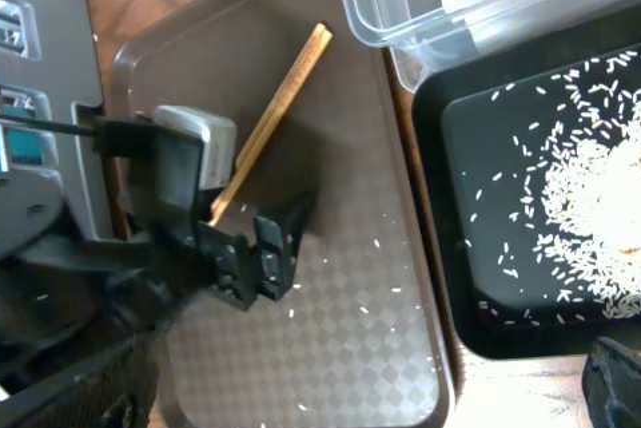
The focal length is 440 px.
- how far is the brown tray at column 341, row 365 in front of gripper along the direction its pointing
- approximately 0.200 meters
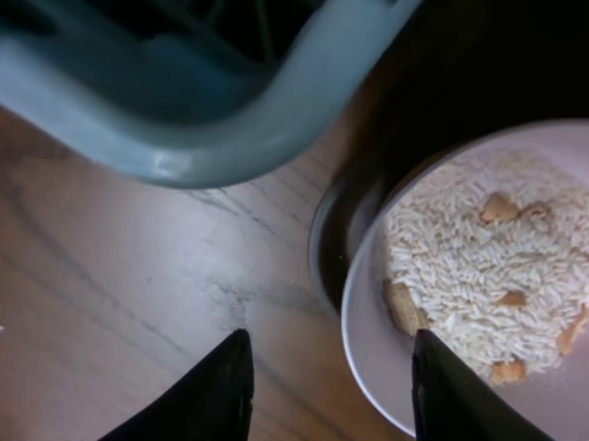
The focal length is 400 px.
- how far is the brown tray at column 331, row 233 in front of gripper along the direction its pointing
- approximately 0.068 meters
